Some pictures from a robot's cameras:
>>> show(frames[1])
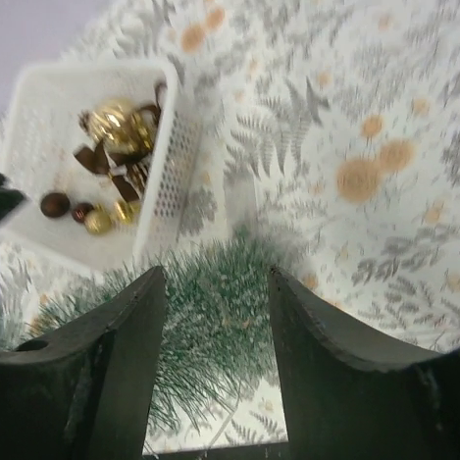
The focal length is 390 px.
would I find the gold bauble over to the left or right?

Left

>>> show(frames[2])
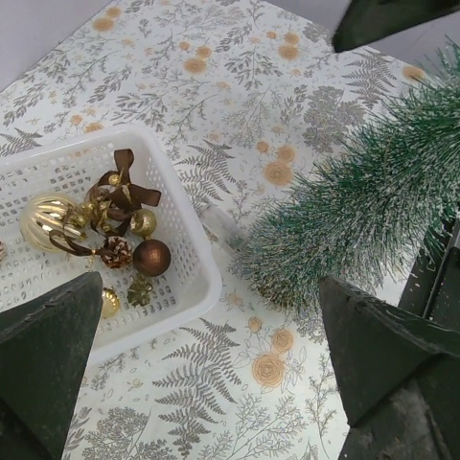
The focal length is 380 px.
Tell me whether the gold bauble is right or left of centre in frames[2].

Left

